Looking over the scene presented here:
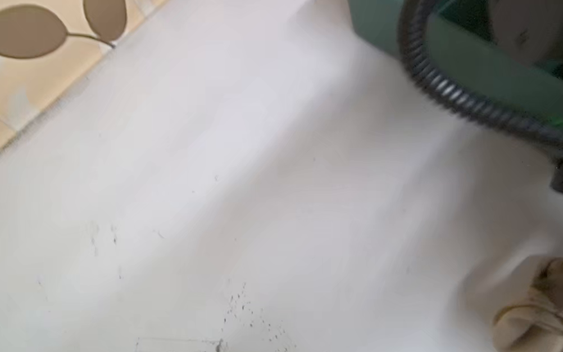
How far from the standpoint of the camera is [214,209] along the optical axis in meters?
0.38

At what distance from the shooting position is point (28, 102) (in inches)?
21.72

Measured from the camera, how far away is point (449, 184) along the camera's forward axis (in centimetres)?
33.3

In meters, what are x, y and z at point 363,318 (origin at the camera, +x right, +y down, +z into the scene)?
(0.063, 0.105, 0.299)

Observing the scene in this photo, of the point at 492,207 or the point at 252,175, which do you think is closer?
the point at 492,207

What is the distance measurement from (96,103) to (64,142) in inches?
2.64

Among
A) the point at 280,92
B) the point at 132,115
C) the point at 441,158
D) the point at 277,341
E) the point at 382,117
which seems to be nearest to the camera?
the point at 277,341

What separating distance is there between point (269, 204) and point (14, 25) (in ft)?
1.42

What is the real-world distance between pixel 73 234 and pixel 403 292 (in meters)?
0.35

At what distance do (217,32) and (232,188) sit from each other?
0.24m

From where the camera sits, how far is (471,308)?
28.6 centimetres

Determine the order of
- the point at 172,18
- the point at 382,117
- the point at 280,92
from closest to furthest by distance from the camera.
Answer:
the point at 382,117 < the point at 280,92 < the point at 172,18

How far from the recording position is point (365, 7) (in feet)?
1.26

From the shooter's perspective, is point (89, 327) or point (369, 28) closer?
point (89, 327)

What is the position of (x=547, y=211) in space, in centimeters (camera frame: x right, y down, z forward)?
(20.5, 2.6, 30.4)

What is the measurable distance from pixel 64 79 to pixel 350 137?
465mm

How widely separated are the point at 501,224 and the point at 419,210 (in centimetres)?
6.0

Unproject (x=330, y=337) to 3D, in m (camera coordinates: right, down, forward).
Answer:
(0.037, 0.119, 0.298)

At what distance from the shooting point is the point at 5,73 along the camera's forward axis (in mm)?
513

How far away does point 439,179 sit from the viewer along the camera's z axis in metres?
0.34

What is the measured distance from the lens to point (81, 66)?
578mm

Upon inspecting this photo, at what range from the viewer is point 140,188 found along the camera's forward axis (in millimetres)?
423

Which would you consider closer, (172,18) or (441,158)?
(441,158)
